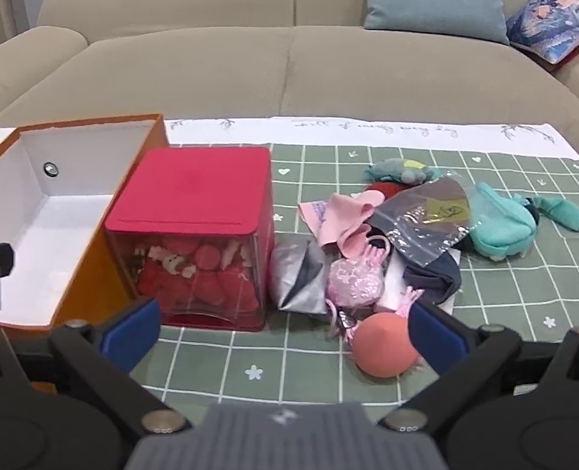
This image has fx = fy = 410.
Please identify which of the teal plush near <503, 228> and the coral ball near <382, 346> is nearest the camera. coral ball
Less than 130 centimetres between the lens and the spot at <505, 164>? yep
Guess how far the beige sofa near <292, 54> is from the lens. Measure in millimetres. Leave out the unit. 907
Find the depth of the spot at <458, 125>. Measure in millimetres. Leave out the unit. 655
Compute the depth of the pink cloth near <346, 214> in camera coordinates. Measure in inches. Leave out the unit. 17.2
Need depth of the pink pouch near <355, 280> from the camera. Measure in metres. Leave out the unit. 0.353
